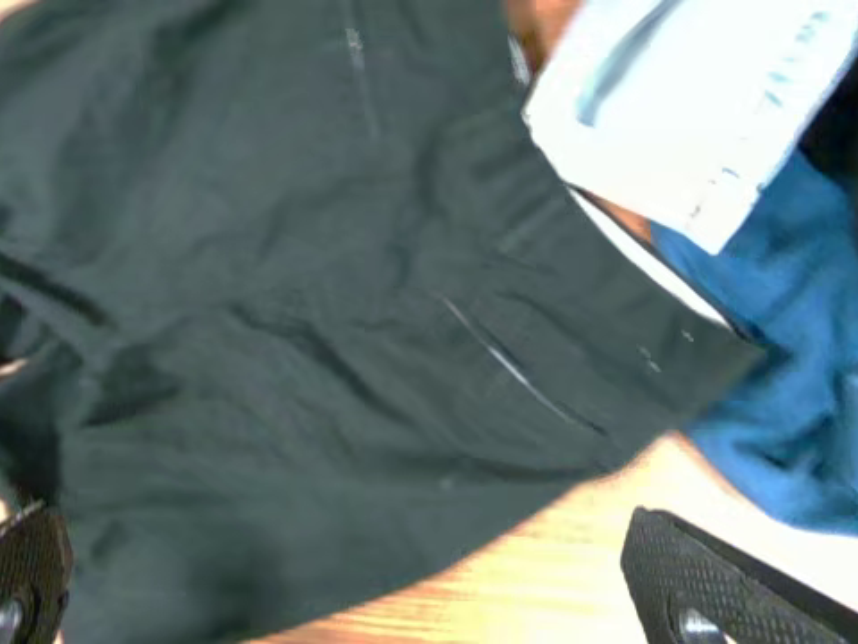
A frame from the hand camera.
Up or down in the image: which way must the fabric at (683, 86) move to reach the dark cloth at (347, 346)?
down

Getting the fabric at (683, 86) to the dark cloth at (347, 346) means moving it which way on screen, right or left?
left

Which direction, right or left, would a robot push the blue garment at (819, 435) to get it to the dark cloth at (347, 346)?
left

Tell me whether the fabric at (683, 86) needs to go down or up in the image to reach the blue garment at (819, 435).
down

